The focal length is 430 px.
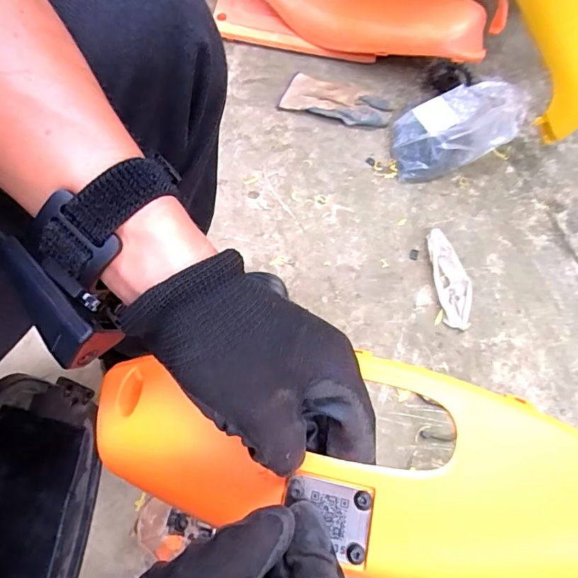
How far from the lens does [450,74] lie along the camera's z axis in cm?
82.9

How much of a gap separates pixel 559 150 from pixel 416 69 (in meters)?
0.307

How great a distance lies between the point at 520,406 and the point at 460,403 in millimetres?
32

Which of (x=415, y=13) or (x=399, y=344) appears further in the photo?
(x=415, y=13)

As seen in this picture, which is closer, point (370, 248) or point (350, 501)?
point (350, 501)

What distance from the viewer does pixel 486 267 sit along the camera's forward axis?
2.299ft

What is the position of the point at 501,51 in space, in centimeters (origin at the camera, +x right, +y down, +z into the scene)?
(43.3, -48.3, 87.5)

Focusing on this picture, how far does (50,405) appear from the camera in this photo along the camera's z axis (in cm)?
44.4

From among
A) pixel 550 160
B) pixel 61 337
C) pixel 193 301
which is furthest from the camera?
pixel 550 160

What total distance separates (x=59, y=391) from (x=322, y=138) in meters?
0.586

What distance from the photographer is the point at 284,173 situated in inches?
29.67

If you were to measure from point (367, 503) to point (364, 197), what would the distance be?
591 millimetres

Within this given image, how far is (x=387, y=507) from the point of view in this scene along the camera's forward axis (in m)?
0.219

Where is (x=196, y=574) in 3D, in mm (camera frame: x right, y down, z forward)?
(-35, 108, 163)

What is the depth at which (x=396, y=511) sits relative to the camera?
8.61 inches

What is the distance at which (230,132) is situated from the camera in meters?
0.783

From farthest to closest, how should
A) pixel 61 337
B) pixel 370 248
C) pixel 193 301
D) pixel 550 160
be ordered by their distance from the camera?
pixel 550 160 > pixel 370 248 > pixel 61 337 > pixel 193 301

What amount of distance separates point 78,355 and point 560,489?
248mm

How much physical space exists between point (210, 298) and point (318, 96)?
0.729 meters

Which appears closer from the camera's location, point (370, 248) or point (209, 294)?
point (209, 294)

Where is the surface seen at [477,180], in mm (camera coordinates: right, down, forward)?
(334, -193, 763)

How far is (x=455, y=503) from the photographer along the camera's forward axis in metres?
0.219

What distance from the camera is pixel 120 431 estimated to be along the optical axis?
0.843ft
